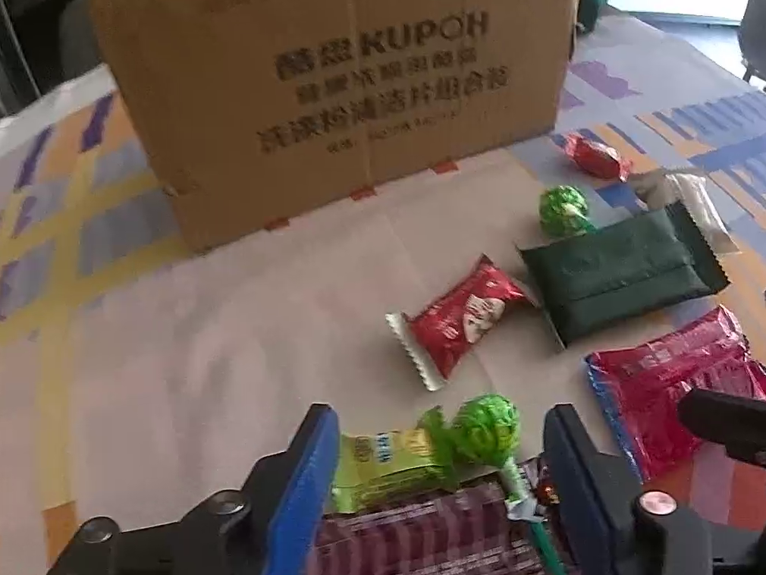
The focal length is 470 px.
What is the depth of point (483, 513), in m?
0.142
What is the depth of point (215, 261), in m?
0.224
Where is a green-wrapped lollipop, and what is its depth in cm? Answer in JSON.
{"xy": [561, 205], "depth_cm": 21.6}
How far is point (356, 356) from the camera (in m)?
0.191
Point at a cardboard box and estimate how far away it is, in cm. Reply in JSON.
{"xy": [296, 58], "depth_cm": 17.1}
